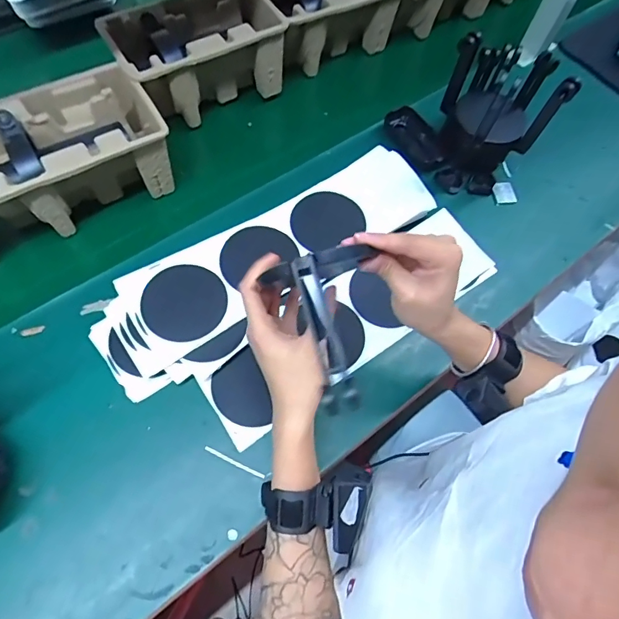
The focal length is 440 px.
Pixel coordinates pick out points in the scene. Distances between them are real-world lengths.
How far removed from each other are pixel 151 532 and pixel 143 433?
3.86 inches

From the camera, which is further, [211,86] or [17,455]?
[211,86]

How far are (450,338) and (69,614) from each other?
429mm

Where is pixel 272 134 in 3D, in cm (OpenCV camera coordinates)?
(-6.0, -28.7, 71.8)

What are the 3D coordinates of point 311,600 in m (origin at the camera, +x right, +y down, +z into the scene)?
(0.002, 0.241, 0.363)

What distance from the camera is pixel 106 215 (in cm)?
58.3

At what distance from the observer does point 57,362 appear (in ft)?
1.630

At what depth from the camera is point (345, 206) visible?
0.573 metres

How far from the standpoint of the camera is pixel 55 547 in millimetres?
419

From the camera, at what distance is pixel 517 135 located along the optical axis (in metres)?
0.592

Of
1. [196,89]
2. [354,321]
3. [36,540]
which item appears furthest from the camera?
[196,89]

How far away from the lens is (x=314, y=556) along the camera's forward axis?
0.373 meters

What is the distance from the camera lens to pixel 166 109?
2.044ft

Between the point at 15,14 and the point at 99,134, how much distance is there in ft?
1.305

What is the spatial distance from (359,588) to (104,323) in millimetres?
373

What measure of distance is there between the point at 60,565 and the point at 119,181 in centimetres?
43.6

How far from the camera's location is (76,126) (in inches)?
21.92

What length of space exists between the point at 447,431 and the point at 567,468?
0.390m

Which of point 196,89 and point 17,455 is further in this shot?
point 196,89

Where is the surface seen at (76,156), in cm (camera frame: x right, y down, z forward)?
(-26.1, -17.1, 49.0)

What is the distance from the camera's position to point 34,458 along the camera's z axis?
1.484ft

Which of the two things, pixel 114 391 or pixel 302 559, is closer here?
pixel 302 559

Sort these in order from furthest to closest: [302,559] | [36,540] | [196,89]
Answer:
1. [196,89]
2. [36,540]
3. [302,559]
